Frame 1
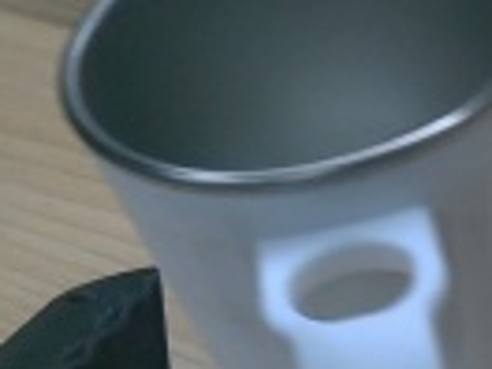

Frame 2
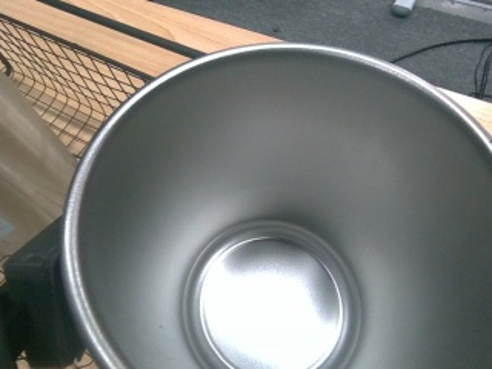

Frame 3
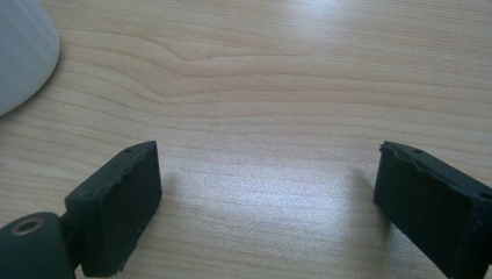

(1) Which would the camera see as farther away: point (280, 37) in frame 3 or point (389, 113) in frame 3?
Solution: Point (280, 37) in frame 3.
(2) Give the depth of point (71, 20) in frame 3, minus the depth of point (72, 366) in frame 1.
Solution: 7.4 centimeters.
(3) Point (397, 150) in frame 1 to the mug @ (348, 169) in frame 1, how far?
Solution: 0.7 centimeters.
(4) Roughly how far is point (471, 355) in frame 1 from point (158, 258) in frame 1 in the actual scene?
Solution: 6.3 centimeters.
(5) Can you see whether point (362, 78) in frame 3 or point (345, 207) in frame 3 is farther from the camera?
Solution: Point (362, 78) in frame 3.
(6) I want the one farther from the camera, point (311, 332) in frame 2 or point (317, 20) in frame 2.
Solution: Point (317, 20) in frame 2.
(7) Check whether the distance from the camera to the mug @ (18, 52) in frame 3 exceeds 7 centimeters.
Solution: Yes.
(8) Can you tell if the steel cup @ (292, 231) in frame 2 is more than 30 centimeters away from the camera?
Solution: No.
